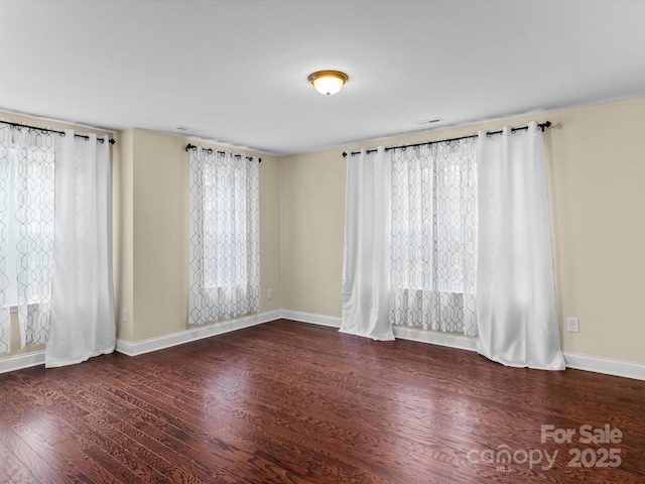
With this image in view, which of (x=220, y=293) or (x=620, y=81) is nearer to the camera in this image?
(x=620, y=81)

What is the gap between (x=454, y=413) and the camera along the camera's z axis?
2805 millimetres

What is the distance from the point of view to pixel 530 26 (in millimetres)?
2238

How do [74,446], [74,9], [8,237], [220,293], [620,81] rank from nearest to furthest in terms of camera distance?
[74,9]
[74,446]
[620,81]
[8,237]
[220,293]

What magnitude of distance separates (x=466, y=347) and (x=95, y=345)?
4051 mm

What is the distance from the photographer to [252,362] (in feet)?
13.1

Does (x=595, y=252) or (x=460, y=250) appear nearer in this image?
(x=595, y=252)

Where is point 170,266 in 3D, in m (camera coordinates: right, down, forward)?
(-1.79, 0.29, 4.63)

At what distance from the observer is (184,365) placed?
3.92 meters

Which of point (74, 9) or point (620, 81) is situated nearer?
point (74, 9)

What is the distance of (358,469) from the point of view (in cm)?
215

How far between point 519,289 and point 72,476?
3.87 meters

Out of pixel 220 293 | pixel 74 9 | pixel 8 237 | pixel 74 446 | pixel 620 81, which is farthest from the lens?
pixel 220 293

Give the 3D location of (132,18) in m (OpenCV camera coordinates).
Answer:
(-1.02, -1.20, 2.11)

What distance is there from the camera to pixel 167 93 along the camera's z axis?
323cm

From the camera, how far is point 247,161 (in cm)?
543

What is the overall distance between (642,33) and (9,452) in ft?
14.8

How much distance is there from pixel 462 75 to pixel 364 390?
2.60m

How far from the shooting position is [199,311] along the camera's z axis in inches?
190

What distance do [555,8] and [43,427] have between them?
13.2 feet

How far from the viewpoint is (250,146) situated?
537cm

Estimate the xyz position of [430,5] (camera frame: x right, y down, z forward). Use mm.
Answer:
(558, -1218, 2021)

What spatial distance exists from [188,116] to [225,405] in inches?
107
